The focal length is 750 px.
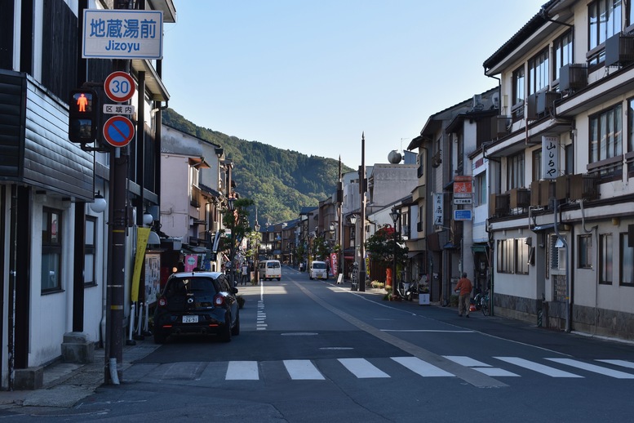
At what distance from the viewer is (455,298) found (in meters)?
39.3

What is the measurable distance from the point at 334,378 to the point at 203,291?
7.26 m

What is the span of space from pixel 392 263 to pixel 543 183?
25.4m

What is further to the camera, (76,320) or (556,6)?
(556,6)

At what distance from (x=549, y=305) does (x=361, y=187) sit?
3496 centimetres

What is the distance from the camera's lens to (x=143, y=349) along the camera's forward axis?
1711 centimetres

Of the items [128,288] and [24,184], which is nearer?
[24,184]

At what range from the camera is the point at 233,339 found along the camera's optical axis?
19.2 metres

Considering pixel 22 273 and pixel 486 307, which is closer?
pixel 22 273

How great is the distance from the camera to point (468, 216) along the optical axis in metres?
36.0

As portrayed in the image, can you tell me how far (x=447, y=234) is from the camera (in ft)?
140

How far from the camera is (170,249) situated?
2764cm

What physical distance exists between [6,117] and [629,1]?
54.7 ft

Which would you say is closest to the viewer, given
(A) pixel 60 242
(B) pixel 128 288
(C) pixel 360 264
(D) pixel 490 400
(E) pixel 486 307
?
(D) pixel 490 400

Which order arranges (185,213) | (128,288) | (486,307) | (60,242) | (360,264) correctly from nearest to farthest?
(60,242) < (128,288) < (486,307) < (185,213) < (360,264)

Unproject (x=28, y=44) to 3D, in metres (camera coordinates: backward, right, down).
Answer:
(-11.15, -4.27, -2.46)

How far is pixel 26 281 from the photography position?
421 inches

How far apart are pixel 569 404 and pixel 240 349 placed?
8.71 meters

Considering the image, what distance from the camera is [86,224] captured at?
15672 mm

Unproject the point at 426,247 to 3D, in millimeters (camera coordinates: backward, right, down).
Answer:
(-48656, 7047, 2288)

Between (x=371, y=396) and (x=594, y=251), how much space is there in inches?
583

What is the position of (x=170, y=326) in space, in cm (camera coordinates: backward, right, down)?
(-1795, -349, 273)

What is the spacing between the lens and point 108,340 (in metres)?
11.1
